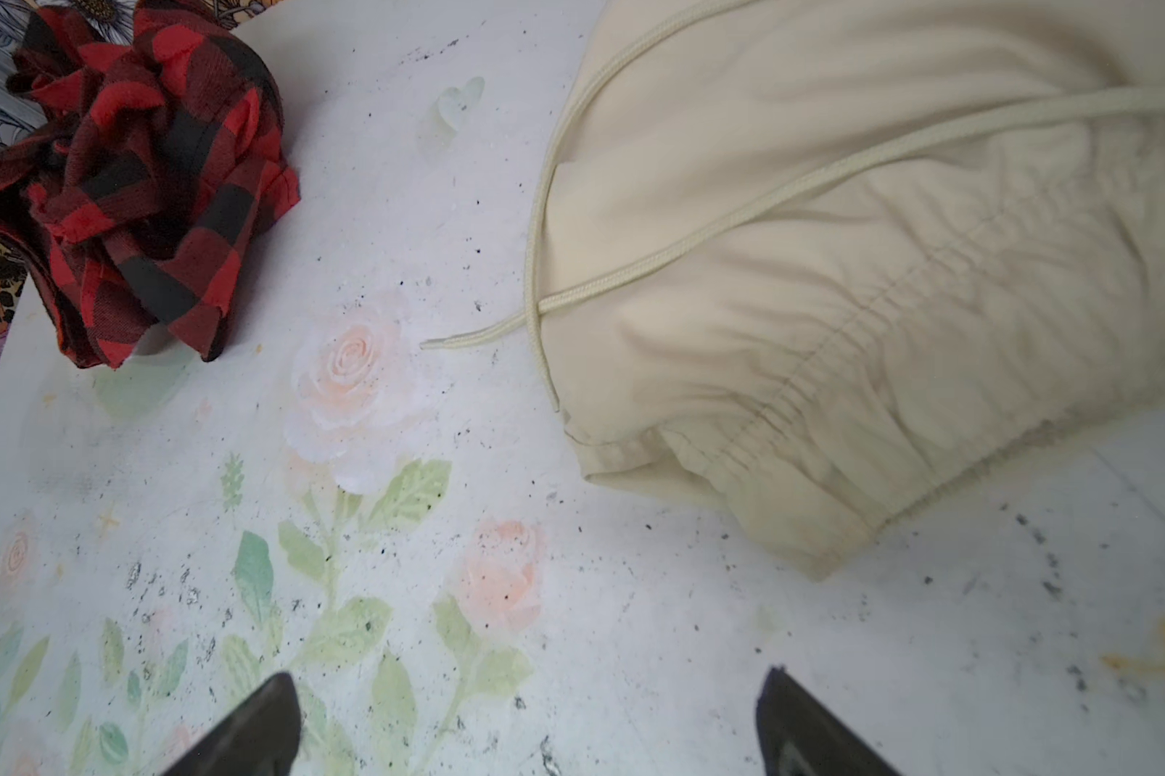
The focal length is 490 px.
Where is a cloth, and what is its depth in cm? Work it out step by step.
Location: (131, 201)
Endpoints: (43, 300), (230, 34)
Size in pixels = sqrt((230 - 43)^2 + (300 - 34)^2) = 325 px
Real size: about 20.0 cm
Distance = focal length * real size / size in pixels = 490 * 20.0 / 325 = 30.2 cm
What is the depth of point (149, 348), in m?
0.394
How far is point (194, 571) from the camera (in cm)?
30.6
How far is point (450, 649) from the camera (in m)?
0.216
